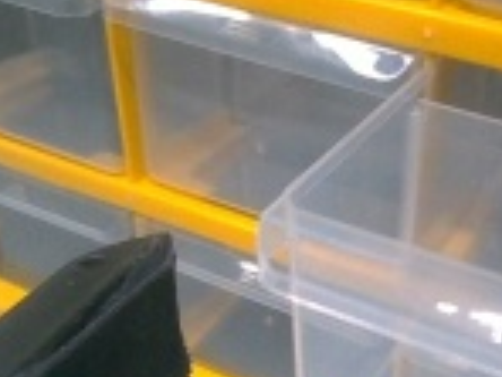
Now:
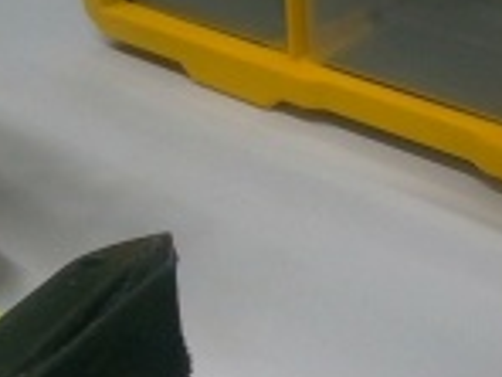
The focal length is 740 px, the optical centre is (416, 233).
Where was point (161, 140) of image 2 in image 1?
out of view
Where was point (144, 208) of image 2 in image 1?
out of view
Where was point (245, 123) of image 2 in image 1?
out of view
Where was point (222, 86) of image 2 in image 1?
hidden
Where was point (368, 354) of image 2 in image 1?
out of view
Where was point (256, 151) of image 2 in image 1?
out of view
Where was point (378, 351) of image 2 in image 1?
out of view
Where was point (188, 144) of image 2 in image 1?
out of view
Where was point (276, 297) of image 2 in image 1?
out of view
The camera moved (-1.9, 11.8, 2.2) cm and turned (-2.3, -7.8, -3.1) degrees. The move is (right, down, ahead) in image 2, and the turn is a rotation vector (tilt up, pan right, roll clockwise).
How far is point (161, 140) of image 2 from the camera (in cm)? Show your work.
Same point in image 1: out of view, so can't triangulate
Depth ≈ 32.8 cm
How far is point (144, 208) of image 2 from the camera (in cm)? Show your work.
Same point in image 1: out of view, so can't triangulate
Depth ≈ 28.8 cm
